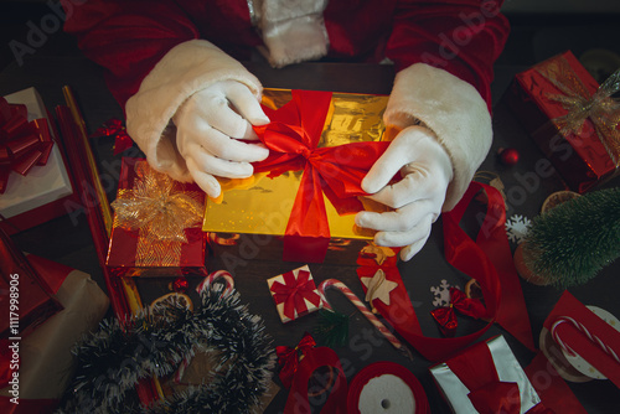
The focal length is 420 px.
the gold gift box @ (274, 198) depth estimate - 0.510m
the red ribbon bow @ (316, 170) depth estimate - 0.516m
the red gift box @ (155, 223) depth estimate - 0.521m
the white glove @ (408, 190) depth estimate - 0.466m
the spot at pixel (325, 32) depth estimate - 0.605m
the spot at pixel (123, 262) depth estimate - 0.514m
